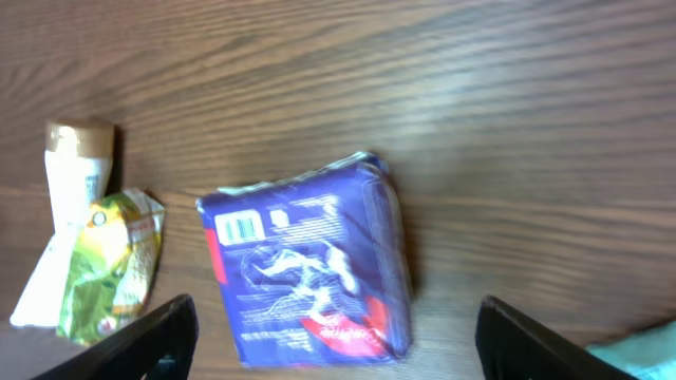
By how much, and which way, is the barcode seen at column 238, row 225 off to the side of the gripper? No need to be exact. Reply in plain English.
60 mm left to line up with the barcode seen at column 238, row 225.

What is the depth gap between the gripper fingertips and the purple packet seen at column 303, row 231, along the approach direction only? No need to be exact. Tell me briefly.
98 mm in the pointing direction.

From the tips of the fingers, how far forward along the approach axis is the barcode seen at column 238, row 225? No need to be exact. Tell me briefly.
109 mm in the pointing direction.

How much approach distance remains between the fingertips and the green packet seen at column 116, row 251? No need to be exact. Answer in a sentence.
I'd say 154 mm.

Is the gripper more to the left than the purple packet seen at column 303, row 231 is? (yes/no)
No.

Is the target, the green packet seen at column 116, row 251, left or right of where the fingers are? Tell me briefly.
My answer: left.

